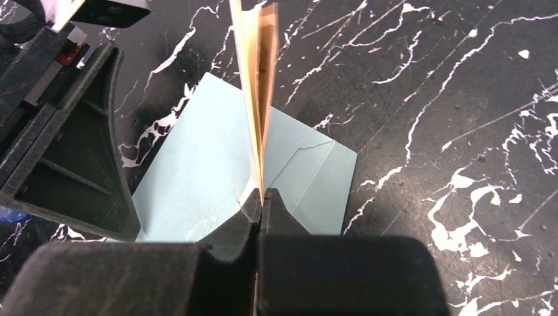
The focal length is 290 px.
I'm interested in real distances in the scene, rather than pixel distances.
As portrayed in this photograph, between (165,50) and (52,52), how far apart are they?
0.096 metres

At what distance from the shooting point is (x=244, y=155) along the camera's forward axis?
0.614 feet

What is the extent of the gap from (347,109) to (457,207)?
79 millimetres

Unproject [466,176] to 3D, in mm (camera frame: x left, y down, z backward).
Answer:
(-96, 8, -145)

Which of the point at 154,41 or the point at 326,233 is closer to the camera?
the point at 326,233

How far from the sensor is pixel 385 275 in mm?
31

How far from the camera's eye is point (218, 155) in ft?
0.636

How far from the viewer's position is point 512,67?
14.7 centimetres

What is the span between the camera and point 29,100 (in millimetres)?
137

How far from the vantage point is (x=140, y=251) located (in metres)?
0.033

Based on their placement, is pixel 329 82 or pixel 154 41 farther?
pixel 154 41

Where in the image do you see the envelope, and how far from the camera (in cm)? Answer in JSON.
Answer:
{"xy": [191, 178], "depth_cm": 19.8}

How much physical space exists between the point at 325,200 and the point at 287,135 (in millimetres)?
47

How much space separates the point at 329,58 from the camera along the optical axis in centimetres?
18.1

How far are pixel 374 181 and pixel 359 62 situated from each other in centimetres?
7.3

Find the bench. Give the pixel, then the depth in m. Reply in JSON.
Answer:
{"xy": [460, 131], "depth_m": 0.149}

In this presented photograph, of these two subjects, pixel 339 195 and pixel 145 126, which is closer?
pixel 339 195

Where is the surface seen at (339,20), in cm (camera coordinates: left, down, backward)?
(-3.9, -9.1, -18.4)

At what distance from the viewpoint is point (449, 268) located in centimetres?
14.0
